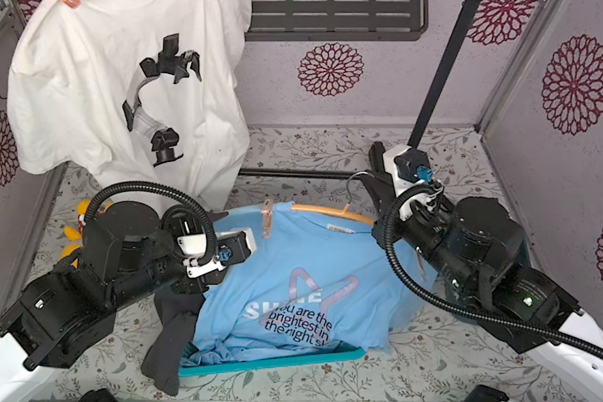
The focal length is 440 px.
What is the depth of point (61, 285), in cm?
45.3
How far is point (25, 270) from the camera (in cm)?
98.6
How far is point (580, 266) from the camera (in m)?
0.918
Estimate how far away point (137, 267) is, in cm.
46.6
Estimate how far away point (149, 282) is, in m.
0.504
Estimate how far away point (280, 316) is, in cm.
77.7
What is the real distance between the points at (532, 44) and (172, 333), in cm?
102.4
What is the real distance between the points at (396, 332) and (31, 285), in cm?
70.1
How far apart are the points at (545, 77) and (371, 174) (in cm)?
69.3
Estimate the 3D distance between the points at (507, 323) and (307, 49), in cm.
79.6
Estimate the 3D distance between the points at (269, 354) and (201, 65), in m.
0.533
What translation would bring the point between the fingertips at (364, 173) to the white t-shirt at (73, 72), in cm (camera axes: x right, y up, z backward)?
-43.1, 15.0, -0.5
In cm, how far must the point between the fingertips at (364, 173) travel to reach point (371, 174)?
2.0
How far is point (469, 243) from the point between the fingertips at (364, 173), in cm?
20.4
